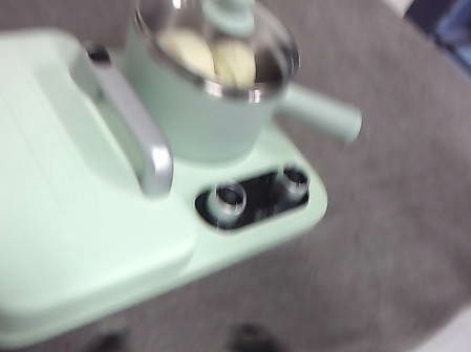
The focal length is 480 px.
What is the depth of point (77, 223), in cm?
33.4
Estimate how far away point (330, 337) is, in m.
0.46
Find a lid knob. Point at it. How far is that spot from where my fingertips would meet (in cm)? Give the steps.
Where the fingertips would meet: pixel (187, 341), depth ≈ 12.3 cm
Lid knob: pixel (229, 12), depth ≈ 39.5 cm
Ahead = object depth − fingertip depth = 39.5 − 12.3 = 27.2 cm
Right of the fingertips ≈ 3.6 cm
Down from the fingertips ≈ -20.7 cm
Straight-line distance = √(ahead² + right² + down²) = √(27.2² + 3.6² + (-20.7)²) = 34.4 cm
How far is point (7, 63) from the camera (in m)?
0.40
